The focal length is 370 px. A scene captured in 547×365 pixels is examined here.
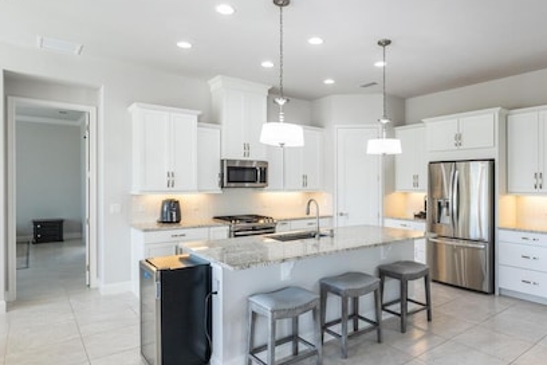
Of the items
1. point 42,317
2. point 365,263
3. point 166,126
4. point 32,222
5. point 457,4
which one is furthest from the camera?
point 32,222

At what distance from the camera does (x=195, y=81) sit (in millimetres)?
5749

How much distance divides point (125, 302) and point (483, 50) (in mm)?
5167

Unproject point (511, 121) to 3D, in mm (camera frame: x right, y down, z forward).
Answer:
(3132, -803, 4519)

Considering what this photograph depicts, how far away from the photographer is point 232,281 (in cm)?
291

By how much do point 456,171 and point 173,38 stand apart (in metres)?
3.82

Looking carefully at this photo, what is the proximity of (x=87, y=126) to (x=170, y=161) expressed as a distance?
1.30 meters

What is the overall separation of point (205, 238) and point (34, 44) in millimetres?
2890

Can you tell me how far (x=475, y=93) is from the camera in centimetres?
532

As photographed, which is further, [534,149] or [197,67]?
[197,67]

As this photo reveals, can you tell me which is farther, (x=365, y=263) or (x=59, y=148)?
(x=59, y=148)

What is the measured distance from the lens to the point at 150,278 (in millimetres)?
2989

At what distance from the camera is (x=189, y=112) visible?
17.2ft

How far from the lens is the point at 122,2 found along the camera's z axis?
11.3 ft

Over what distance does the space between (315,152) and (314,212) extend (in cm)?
105

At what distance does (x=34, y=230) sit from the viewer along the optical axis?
384 inches

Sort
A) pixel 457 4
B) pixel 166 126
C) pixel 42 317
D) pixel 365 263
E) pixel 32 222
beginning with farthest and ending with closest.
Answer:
pixel 32 222 > pixel 166 126 > pixel 42 317 > pixel 365 263 > pixel 457 4

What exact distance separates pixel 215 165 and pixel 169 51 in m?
1.62

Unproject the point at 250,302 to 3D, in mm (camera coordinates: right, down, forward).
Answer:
(-159, 917, 2876)

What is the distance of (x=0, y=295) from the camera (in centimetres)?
459

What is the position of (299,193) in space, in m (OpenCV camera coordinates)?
(0.49, 0.21, 6.51)

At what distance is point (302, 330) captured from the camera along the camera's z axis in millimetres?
3247
